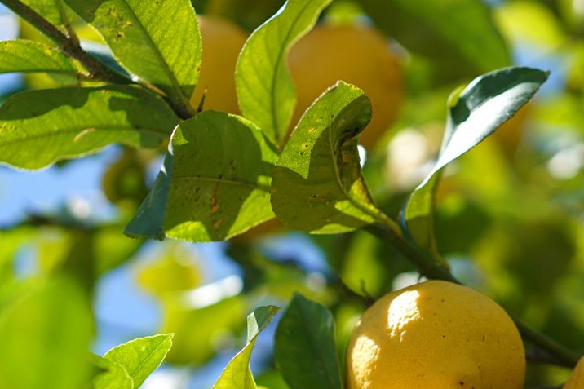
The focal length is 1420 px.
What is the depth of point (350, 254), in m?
0.794
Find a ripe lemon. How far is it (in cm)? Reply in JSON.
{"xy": [435, 370], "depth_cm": 49.5}
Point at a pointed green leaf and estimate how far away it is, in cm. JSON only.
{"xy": [67, 126], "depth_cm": 53.6}
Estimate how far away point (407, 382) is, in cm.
49.7
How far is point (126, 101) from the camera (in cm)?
53.3
